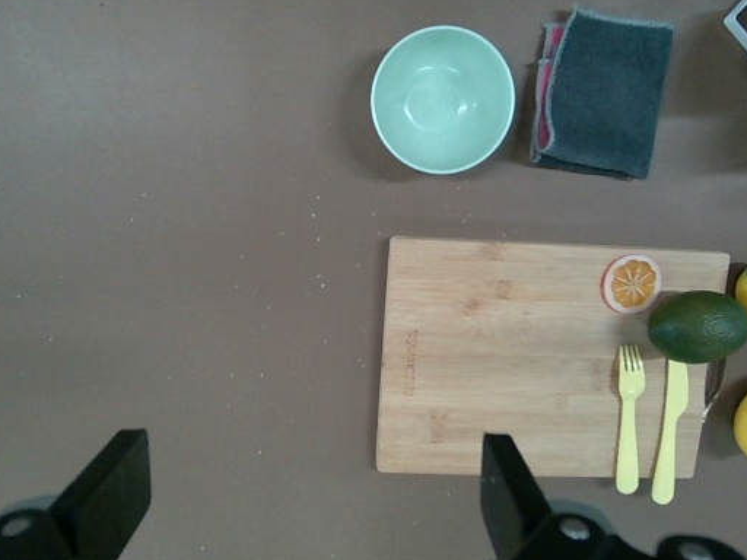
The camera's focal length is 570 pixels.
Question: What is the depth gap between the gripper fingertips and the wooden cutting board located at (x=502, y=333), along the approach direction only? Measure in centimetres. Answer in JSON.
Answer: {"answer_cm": 37.4}

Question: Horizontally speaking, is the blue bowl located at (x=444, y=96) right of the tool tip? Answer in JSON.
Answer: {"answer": true}

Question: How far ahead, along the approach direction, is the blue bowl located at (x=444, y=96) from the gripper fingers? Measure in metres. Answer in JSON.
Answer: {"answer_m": 0.360}

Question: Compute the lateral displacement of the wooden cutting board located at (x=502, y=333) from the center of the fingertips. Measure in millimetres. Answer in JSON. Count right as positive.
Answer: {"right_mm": 154}

